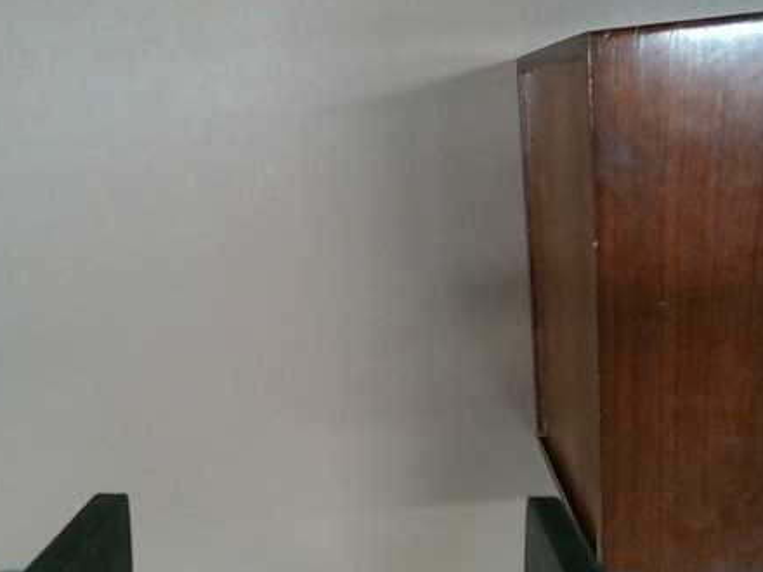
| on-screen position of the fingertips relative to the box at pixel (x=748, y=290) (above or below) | below |
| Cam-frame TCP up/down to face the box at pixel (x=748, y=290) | up |
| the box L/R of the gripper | right |
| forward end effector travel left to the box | 0.22 m |
